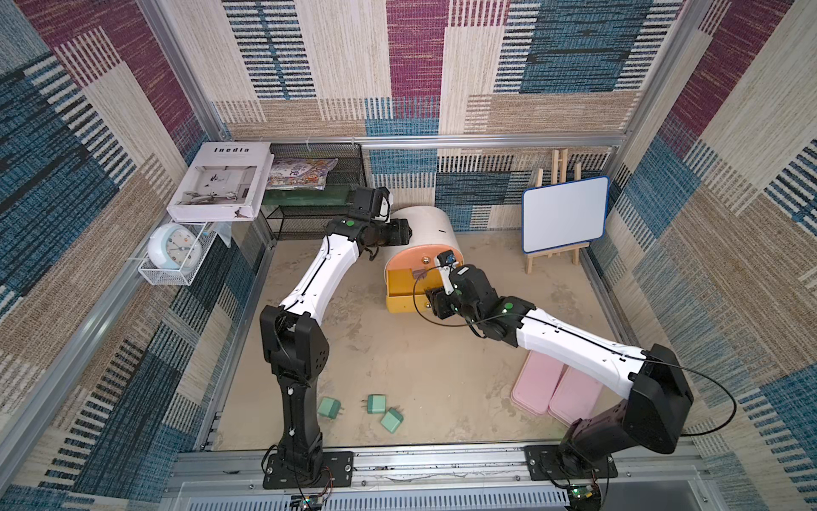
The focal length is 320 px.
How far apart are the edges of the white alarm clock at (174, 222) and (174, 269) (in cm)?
9.7
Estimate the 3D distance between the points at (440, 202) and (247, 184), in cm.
63.7
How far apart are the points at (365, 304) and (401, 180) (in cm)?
43.3
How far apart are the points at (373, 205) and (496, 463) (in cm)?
66.8
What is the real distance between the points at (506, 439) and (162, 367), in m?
0.827
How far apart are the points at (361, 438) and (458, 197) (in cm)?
81.4
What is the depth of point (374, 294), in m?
1.065
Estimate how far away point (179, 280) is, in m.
0.654
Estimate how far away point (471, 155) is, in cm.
102.6
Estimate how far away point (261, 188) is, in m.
0.816
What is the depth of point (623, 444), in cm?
53.2
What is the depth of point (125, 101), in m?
0.649
